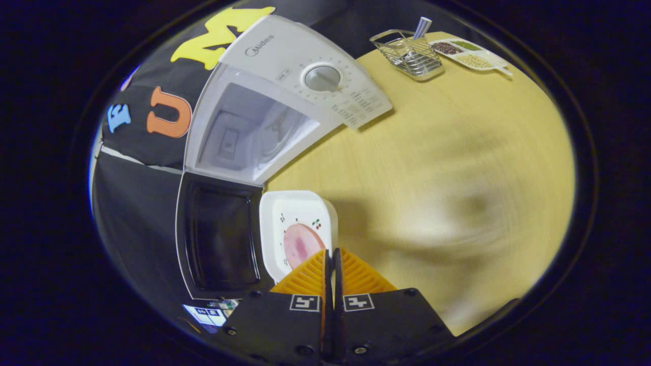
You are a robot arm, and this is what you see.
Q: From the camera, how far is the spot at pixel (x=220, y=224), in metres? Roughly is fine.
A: 0.32 m from the camera.
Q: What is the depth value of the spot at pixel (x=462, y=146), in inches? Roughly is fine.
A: It's about 5 in away.
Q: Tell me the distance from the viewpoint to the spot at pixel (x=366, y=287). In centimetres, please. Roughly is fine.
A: 8 cm from the camera.
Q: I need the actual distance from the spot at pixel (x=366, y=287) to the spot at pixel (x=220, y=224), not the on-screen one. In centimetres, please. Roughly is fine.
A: Looks like 36 cm.
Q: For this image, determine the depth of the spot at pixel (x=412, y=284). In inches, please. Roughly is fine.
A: It's about 6 in away.
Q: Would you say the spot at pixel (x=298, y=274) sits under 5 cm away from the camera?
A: no
